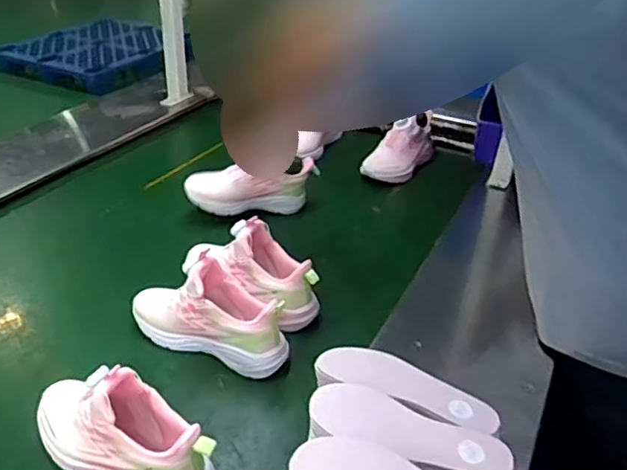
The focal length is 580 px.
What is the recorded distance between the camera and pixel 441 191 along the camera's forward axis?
4.123 ft

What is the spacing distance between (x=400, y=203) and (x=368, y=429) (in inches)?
27.46

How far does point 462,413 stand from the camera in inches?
24.80

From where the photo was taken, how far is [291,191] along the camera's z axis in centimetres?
112.9

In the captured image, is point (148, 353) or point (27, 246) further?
point (27, 246)

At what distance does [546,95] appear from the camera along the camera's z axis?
0.658 metres

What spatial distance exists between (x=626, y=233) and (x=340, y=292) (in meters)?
0.427

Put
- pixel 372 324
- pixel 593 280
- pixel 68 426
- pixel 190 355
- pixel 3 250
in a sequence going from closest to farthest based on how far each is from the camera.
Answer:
1. pixel 68 426
2. pixel 593 280
3. pixel 190 355
4. pixel 372 324
5. pixel 3 250

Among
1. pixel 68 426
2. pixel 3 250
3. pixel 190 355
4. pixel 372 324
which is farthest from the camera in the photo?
pixel 3 250

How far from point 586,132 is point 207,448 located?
1.709 ft

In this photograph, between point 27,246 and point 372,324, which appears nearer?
point 372,324

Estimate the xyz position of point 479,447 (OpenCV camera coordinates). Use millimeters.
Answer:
(167, 215, 593)

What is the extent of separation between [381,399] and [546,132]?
1.158 ft

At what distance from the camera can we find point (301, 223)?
115.4cm

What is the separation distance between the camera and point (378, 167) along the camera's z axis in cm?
129.0

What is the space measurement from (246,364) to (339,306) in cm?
21.0

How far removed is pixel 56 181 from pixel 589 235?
3.308ft

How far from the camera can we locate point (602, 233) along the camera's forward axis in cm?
71.1

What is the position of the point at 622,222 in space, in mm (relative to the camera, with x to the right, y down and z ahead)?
(354, -14, 690)

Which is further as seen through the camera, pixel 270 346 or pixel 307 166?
pixel 307 166

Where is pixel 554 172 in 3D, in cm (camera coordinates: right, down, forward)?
(28.3, -7.3, 70.4)

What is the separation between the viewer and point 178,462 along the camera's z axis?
0.583 meters

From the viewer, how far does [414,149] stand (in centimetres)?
131.3
